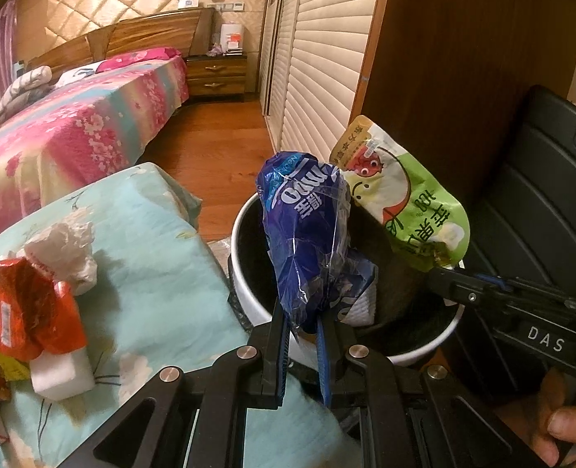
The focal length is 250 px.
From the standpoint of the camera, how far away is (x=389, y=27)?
0.717 ft

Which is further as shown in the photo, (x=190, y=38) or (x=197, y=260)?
(x=190, y=38)

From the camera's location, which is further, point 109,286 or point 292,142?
point 292,142

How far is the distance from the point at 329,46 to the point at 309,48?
0.21 metres

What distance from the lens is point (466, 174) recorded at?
40.9 centimetres

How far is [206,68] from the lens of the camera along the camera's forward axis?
1.66 meters

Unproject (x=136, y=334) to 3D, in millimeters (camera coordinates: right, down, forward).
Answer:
(-101, 66, 141)

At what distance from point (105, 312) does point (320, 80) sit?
0.68 meters

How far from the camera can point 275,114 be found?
1348mm

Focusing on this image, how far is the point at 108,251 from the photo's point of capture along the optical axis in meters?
0.18

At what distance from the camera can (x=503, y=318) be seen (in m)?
0.09

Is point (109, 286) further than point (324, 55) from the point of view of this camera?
No

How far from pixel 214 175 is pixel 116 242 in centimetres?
99.7

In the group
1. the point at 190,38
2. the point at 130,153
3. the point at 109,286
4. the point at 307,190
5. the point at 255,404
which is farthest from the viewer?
the point at 190,38

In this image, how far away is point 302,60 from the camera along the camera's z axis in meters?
0.76

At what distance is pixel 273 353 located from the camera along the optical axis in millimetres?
76

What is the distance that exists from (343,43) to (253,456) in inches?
24.65

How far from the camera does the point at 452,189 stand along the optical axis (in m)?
0.43

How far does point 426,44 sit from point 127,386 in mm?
452

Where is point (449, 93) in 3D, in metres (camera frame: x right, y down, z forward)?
(0.235, -0.210, 0.286)

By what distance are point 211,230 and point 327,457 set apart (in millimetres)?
856

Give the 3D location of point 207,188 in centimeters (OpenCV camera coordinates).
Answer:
(-34.3, -19.4, 105.9)

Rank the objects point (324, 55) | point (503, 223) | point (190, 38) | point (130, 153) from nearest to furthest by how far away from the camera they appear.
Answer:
point (503, 223), point (324, 55), point (130, 153), point (190, 38)
